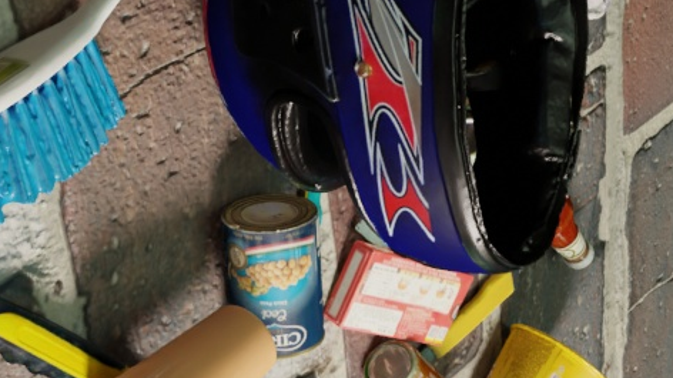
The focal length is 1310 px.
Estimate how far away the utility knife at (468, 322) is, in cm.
132.1
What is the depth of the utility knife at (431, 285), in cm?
121.1
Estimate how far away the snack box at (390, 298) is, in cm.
118.3
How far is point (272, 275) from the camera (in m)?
0.973
